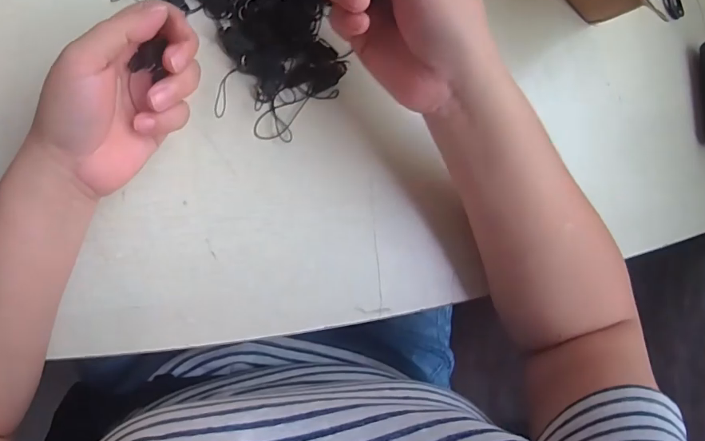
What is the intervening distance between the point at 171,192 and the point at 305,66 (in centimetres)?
11.8

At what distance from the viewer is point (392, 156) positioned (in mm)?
327

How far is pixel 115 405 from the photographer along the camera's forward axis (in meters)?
0.397

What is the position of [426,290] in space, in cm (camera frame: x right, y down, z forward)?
(5.2, 4.8, 33.5)

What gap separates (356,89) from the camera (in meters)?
0.318

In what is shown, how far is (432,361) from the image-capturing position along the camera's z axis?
498 mm

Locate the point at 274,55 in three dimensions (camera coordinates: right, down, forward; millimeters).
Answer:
(-47, -105, 299)

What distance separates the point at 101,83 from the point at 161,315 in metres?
0.154

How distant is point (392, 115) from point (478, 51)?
0.104 m

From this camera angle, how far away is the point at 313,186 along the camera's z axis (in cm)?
31.6

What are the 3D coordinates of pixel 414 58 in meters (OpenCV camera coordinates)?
(0.034, -0.080, 0.237)

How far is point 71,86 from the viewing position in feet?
0.658

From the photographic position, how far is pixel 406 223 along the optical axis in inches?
13.04

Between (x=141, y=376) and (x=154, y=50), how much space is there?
29.9cm

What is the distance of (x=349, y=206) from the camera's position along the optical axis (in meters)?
0.323

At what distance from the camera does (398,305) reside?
0.330 meters

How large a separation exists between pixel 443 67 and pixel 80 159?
0.187 meters
